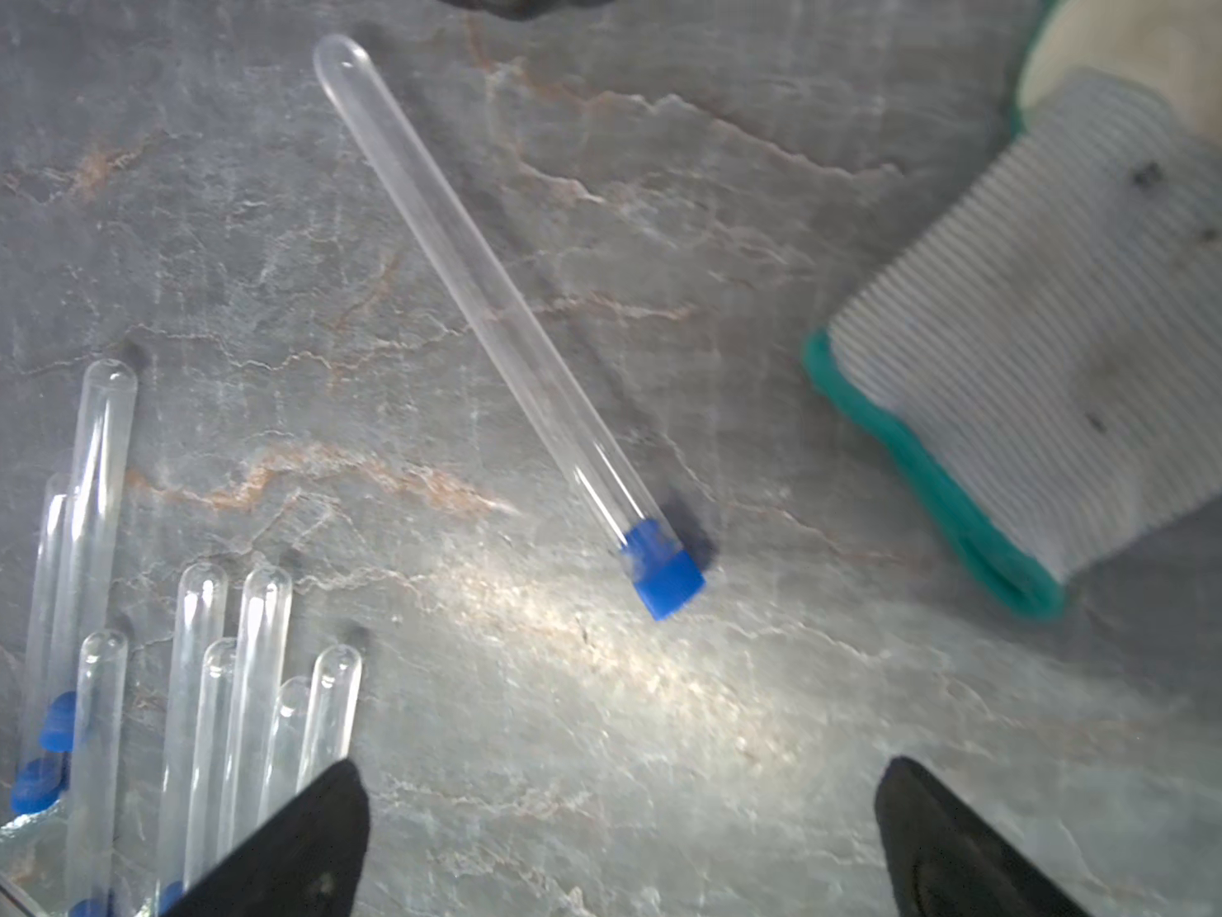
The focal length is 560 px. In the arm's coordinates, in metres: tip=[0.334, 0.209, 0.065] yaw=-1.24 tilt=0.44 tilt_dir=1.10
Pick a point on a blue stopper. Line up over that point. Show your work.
Blue stopper: pixel (667, 579)
Where the gripper would land: (686, 656)
Gap right in the image ≈ -0.003 m
Gap up in the image ≈ 0.022 m
Image right, in the arm's axes = (cos(yaw), sin(yaw)) = (cos(-1.24), sin(-1.24)) = (0.325, -0.946)
Image up, in the arm's axes = (-sin(yaw), cos(yaw)) = (0.946, 0.325)
Move = gap right × image right + gap up × image up = -0.003 × (0.325, -0.946) + 0.022 × (0.946, 0.325) = (0.020, 0.010) m
Target = tip + move = (0.334, 0.209) + (0.020, 0.010) = (0.354, 0.219) m
Distance to move = √(0.020² + 0.010²) = 0.022 m
Lined up to begin with (within 0.02 m)? 0.022 ≥ 0.02, so no
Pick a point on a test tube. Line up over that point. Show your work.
Test tube: pixel (106, 410)
Where the gripper would land: (686, 656)
Gap right in the image ≈ -0.213 m
Gap up in the image ≈ 0.056 m
Image right, in the arm's axes = (cos(yaw), sin(yaw)) = (cos(-1.24), sin(-1.24)) = (0.325, -0.946)
Image up, in the arm's axes = (-sin(yaw), cos(yaw)) = (0.946, 0.325)
Move = gap right × image right + gap up × image up = -0.213 × (0.325, -0.946) + 0.056 × (0.946, 0.325) = (-0.016, 0.220) m
Target = tip + move = (0.334, 0.209) + (-0.016, 0.220) = (0.318, 0.429) m
Distance to move = √((-0.016)² + 0.220²) = 0.221 m
Lined up to begin with (within 0.02 m)? 0.221 ≥ 0.02, so no
